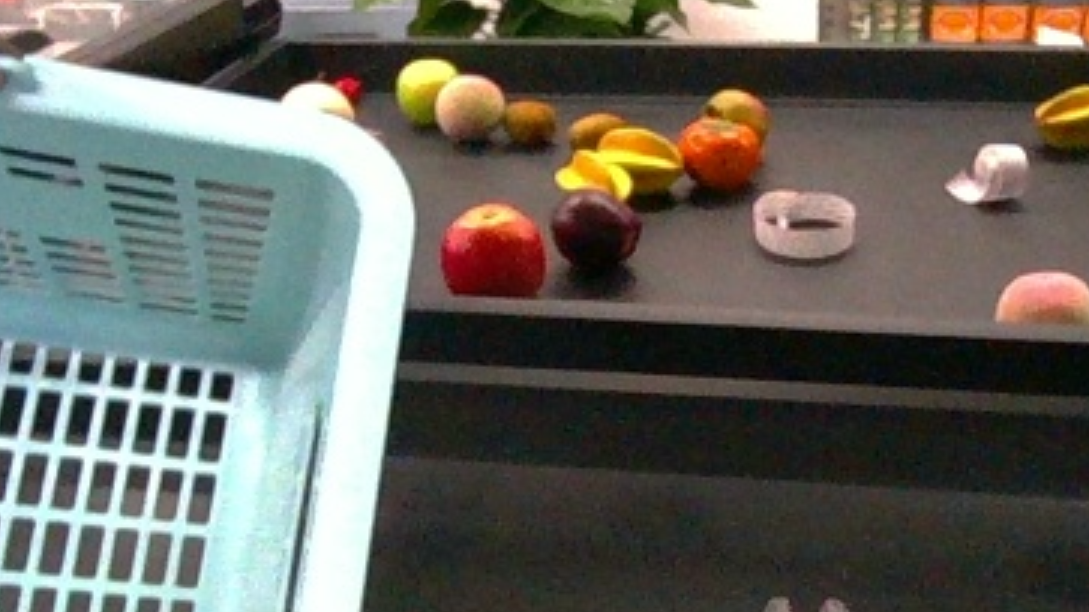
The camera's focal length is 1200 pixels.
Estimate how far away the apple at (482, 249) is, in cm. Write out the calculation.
Actual size ~ 8.6 cm
Endpoints: (442, 249), (541, 249)
Size in the image = 541 - 442 = 99 px
Distance = focal length * actual size / size in the image = 1200 * 8.6 / 99 = 104.2 cm
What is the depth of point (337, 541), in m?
0.349
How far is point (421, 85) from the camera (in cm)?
143.6
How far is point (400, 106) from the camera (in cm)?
146.6
